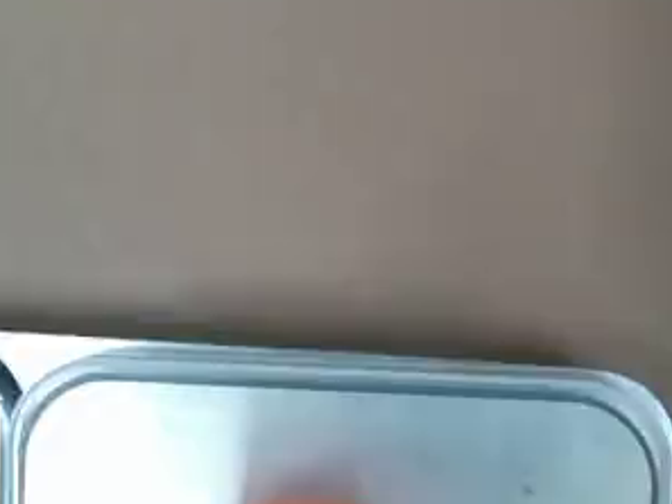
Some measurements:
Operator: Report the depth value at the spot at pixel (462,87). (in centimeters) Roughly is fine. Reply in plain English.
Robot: 22 cm from the camera.
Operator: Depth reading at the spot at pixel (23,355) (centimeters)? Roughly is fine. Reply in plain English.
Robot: Depth: 20 cm.
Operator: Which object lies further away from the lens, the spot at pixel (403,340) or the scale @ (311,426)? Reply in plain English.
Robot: The spot at pixel (403,340) is farther.
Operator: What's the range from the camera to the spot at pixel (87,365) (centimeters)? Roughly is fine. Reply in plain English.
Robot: About 19 cm from the camera.
